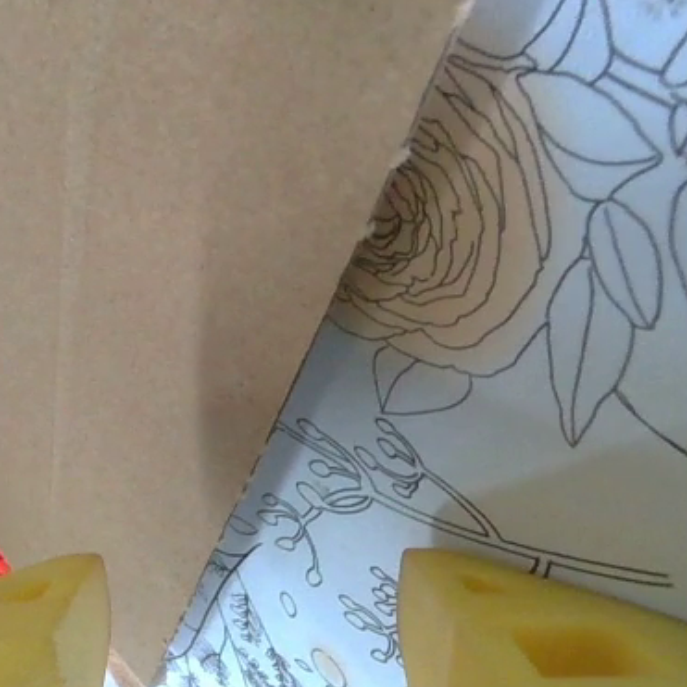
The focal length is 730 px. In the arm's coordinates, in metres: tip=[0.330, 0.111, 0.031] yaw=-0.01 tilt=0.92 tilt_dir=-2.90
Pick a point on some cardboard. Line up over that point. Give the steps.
Cardboard: at (89, 112)
Where the gripper would land: (360, 511)
Error right in the picture ≈ -0.050 m
Error up in the picture ≈ 0.045 m
Picture right, in the arm's axes = (cos(yaw), sin(yaw)) = (cos(-0.01), sin(-0.01)) = (1.000, -0.010)
Picture up, in the arm's axes = (-sin(yaw), cos(yaw)) = (0.010, 1.000)
Move = error right × picture right + error up × picture up = -0.050 × (1.000, -0.010) + 0.045 × (0.010, 1.000) = (-0.050, 0.045) m
Target = tip + move = (0.330, 0.111) + (-0.050, 0.045) = (0.280, 0.156) m
Length of the move = √((-0.050)² + 0.045²) = 0.067 m
Already lined up (within 0.02 m)? 0.067 ≥ 0.02, so no
